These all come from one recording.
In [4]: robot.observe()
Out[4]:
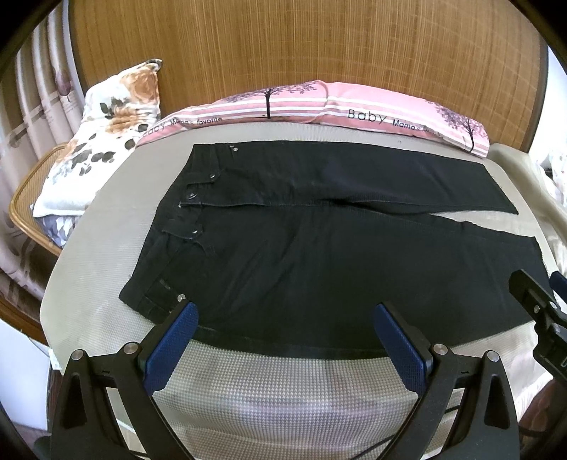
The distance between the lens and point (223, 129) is 19.1 in.
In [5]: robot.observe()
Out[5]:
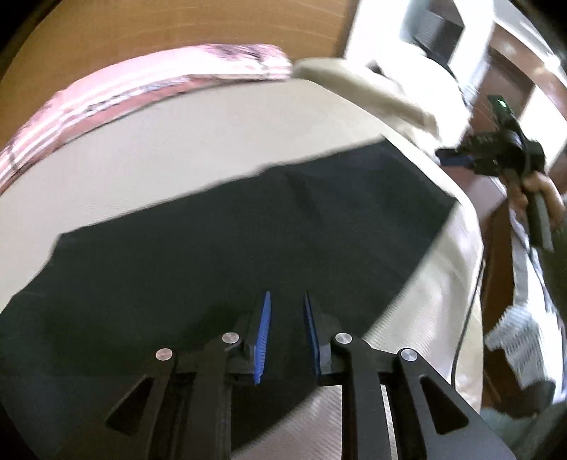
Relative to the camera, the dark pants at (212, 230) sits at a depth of 7.4 in.
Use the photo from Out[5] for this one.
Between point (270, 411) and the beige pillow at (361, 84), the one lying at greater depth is the beige pillow at (361, 84).
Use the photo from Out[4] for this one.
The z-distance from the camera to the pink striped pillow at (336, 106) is 16.8 in.
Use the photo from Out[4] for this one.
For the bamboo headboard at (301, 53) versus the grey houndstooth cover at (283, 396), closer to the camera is the grey houndstooth cover.
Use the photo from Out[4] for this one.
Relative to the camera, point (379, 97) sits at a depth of 16.3 in.
